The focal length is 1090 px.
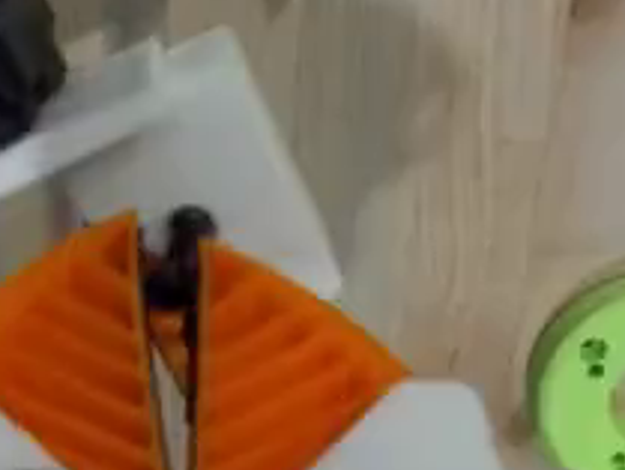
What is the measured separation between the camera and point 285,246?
0.214 meters

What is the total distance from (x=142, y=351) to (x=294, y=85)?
0.233m

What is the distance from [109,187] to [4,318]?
4.1 centimetres

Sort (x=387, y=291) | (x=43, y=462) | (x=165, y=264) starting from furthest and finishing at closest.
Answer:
(x=387, y=291) → (x=165, y=264) → (x=43, y=462)

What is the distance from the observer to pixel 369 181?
1.318ft

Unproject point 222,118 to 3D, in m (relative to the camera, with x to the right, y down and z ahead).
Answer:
(-0.017, -0.021, 0.199)

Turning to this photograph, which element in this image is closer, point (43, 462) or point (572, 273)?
point (43, 462)

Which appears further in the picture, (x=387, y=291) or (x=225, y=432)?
(x=387, y=291)

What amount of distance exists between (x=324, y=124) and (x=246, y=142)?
0.192 meters

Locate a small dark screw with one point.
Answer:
(186, 240)

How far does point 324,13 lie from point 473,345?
14.1 cm

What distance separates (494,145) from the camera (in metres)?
0.403

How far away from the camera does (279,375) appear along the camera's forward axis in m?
0.168

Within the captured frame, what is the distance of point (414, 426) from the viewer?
0.514ft

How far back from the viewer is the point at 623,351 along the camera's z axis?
1.365 feet

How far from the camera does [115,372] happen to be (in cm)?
16.4

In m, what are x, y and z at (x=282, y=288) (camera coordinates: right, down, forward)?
(-0.005, 0.009, 0.179)

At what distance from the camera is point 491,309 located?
427 millimetres
